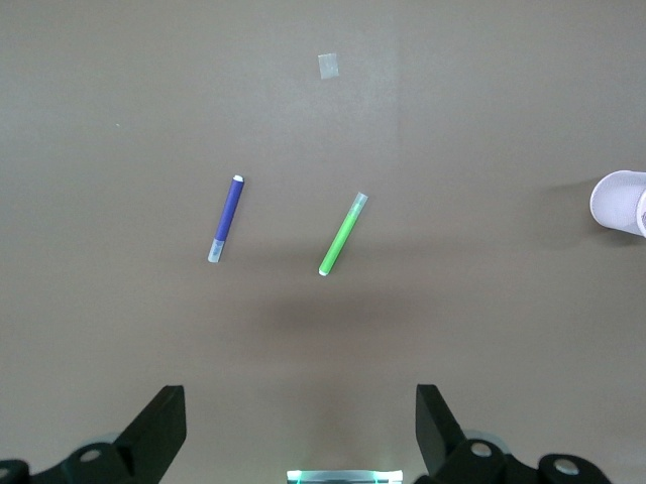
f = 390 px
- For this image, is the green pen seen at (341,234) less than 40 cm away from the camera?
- No.
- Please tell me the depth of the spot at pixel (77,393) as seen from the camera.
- About 64 cm.
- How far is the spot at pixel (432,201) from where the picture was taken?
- About 55 cm.
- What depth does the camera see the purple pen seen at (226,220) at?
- About 56 cm.
